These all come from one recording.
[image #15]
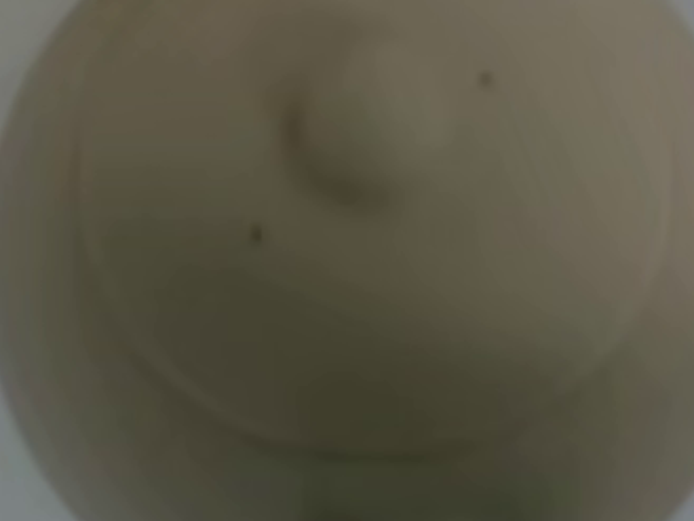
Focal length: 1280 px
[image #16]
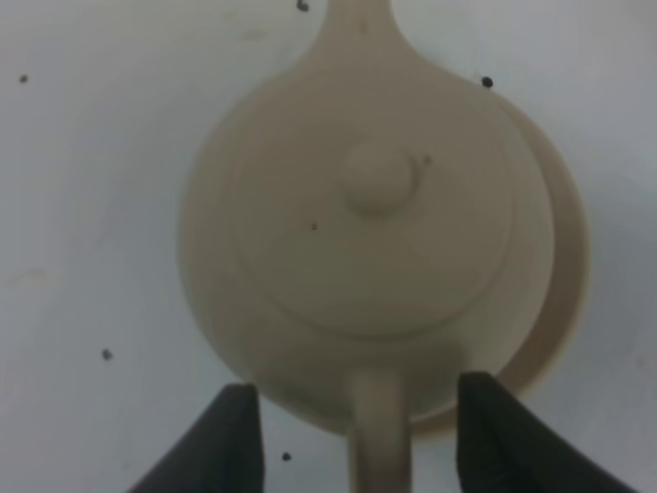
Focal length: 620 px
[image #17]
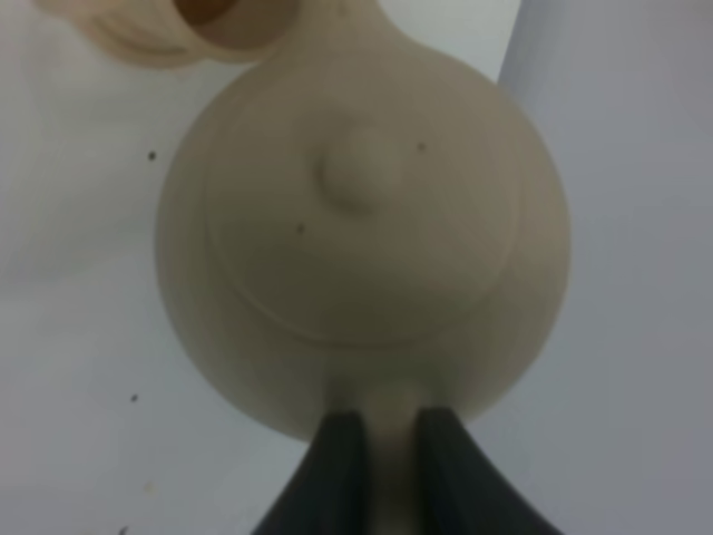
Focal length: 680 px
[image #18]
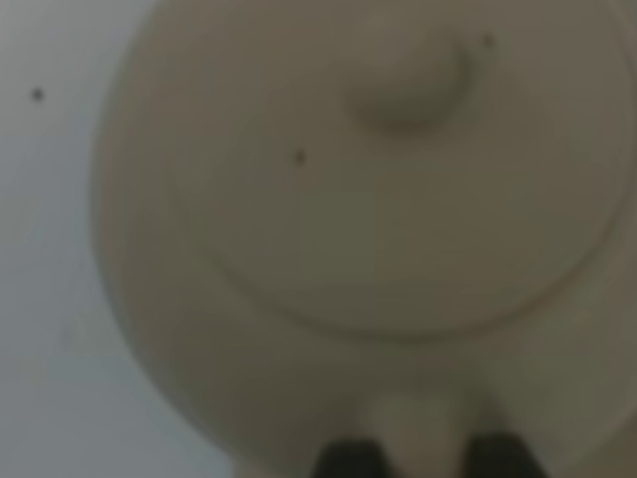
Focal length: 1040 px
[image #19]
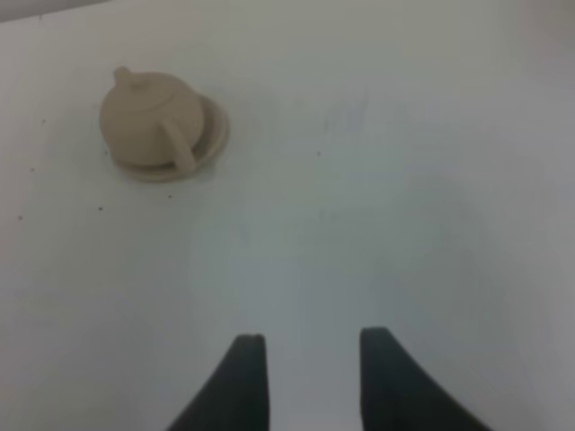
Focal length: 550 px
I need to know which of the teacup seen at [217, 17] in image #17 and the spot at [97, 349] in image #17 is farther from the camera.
The spot at [97, 349] in image #17.
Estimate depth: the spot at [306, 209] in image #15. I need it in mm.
147 mm.
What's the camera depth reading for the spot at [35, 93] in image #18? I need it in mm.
268 mm.
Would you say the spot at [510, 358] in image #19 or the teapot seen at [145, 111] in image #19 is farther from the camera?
The teapot seen at [145, 111] in image #19.
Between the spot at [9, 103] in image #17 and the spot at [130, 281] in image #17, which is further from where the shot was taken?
The spot at [130, 281] in image #17.
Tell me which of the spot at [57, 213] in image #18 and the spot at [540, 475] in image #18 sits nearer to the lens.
The spot at [540, 475] in image #18.
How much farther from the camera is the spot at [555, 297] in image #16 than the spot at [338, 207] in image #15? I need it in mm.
38 mm.
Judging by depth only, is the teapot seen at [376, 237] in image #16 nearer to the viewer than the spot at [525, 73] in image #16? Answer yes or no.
Yes.
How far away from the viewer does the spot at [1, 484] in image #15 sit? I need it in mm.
278 mm.
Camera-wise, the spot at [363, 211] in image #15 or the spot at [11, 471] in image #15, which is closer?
The spot at [363, 211] in image #15.
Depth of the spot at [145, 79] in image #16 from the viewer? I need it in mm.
211 mm.
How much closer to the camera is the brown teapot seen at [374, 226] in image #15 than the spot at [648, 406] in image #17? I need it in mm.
235 mm.
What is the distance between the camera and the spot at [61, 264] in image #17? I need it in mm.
222 mm.
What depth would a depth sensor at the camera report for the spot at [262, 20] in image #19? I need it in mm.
622 mm.
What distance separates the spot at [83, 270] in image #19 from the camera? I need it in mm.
451 mm.
